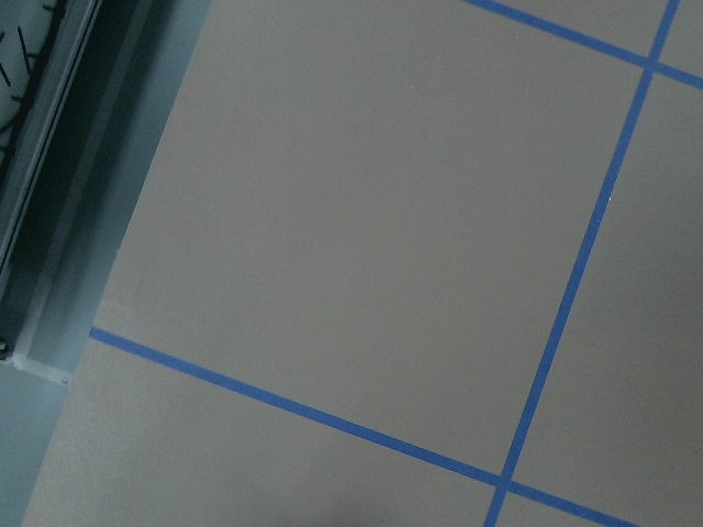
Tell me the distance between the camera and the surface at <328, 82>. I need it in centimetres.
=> around 45.8 centimetres
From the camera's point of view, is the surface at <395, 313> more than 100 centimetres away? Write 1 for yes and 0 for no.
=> 0
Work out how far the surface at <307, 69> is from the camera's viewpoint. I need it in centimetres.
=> around 45.7 centimetres
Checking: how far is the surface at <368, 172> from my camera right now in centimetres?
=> around 46.0 centimetres
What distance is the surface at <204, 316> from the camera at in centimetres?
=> around 46.0 centimetres
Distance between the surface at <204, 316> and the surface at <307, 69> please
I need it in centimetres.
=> around 24.1 centimetres
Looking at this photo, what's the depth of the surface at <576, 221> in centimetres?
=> around 46.3 centimetres
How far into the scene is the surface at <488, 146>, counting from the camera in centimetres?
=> around 46.1 centimetres
